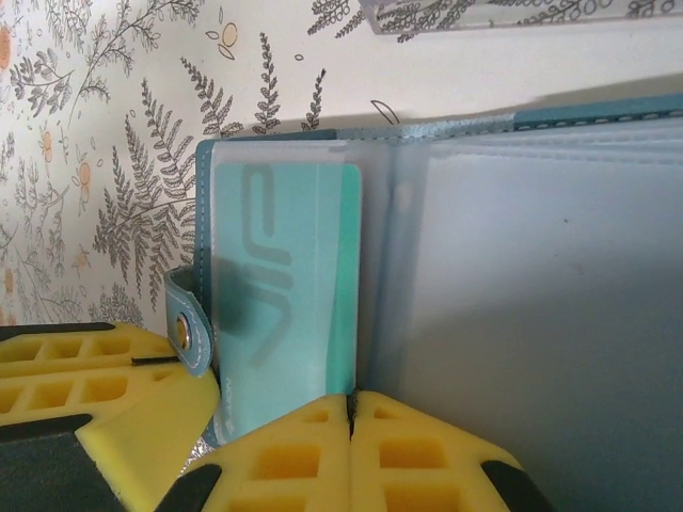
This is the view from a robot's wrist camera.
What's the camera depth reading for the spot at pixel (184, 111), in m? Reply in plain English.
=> I'd say 0.148 m.
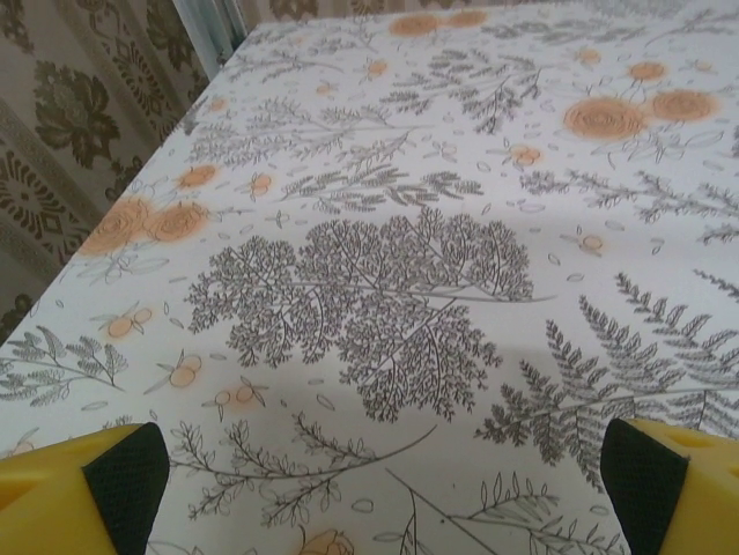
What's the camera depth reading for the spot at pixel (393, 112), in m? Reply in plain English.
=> I'd say 0.282 m.
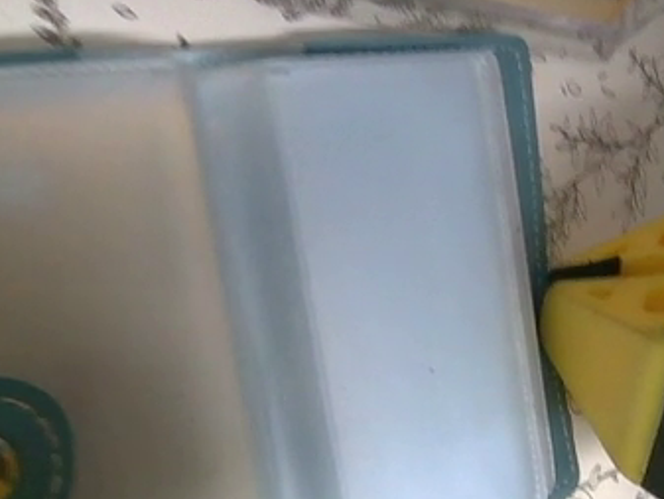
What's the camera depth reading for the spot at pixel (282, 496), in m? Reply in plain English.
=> I'd say 0.122 m.
